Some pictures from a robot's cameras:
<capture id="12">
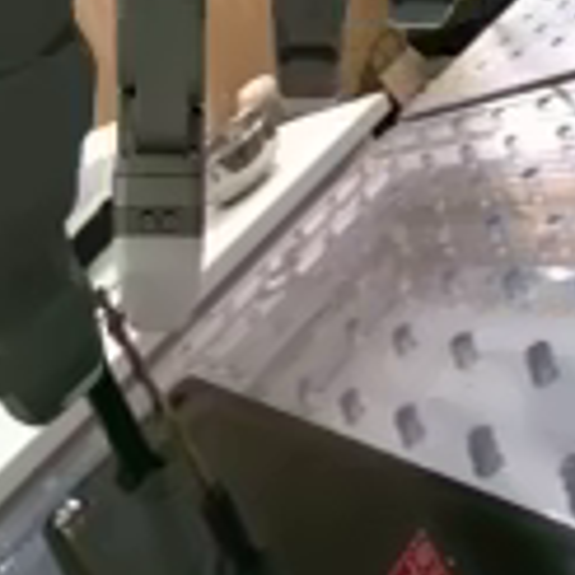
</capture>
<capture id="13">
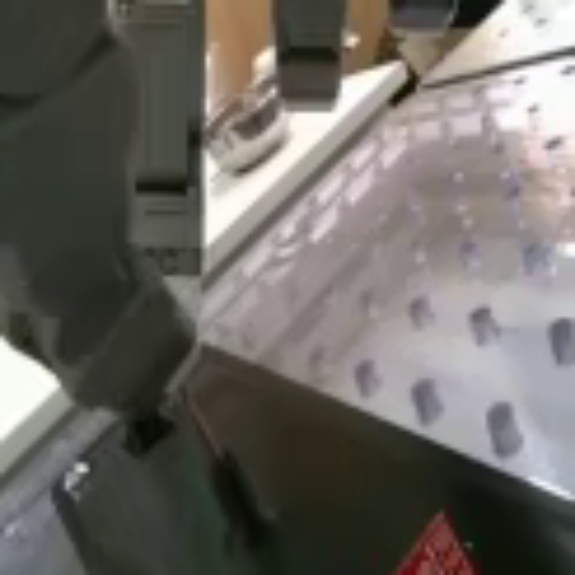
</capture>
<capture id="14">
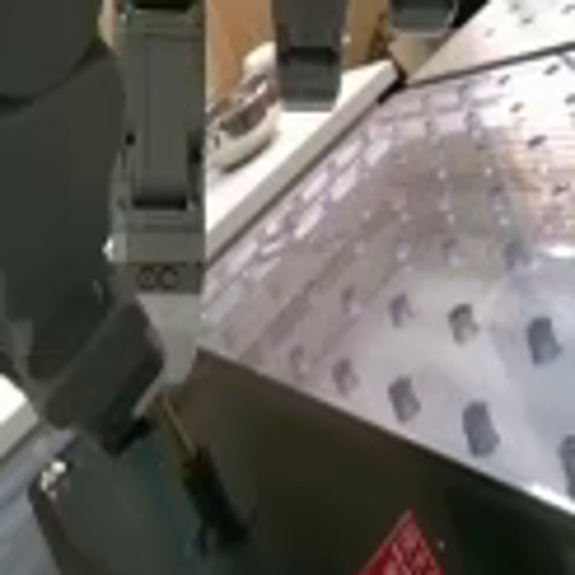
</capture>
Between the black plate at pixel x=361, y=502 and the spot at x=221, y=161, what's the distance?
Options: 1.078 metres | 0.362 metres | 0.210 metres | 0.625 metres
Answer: 0.625 metres
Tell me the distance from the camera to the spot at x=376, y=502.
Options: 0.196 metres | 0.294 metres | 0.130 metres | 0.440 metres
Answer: 0.130 metres
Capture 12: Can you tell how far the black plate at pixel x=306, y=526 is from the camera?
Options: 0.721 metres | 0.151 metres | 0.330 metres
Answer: 0.151 metres
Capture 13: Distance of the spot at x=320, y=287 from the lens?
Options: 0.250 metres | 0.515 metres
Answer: 0.250 metres
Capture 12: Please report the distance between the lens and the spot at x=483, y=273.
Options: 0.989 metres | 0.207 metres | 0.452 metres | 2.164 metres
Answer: 0.207 metres
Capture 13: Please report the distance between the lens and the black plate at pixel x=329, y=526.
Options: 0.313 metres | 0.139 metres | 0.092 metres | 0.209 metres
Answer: 0.139 metres
